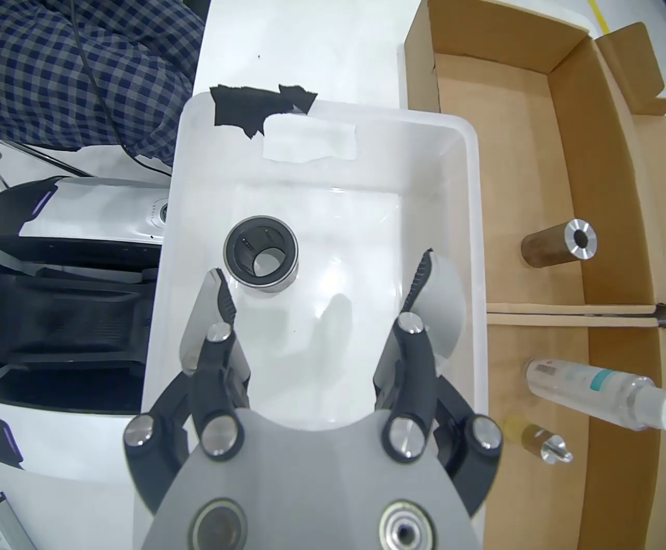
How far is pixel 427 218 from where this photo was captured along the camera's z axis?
21.4 centimetres

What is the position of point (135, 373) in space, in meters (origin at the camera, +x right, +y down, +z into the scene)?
(-0.404, 0.231, 0.521)

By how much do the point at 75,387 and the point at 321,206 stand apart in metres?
0.607

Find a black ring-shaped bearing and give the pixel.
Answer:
(261, 254)

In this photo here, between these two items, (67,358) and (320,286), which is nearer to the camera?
(320,286)

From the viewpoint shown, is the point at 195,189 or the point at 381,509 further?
the point at 195,189

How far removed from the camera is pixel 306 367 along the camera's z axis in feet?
0.756

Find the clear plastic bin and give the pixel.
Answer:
[471, 208]

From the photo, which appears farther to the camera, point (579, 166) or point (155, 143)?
point (155, 143)

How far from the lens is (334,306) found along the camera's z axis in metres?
0.240

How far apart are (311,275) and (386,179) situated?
0.389 feet

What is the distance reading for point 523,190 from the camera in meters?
0.269

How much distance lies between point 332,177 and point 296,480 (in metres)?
0.232

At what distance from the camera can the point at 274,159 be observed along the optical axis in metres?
0.216

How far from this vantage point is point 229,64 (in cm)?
27.1

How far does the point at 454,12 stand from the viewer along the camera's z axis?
24.1 cm

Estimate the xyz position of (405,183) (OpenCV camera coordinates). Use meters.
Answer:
(0.080, -0.082, 0.243)

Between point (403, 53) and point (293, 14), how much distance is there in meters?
0.144

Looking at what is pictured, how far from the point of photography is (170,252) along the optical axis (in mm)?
138
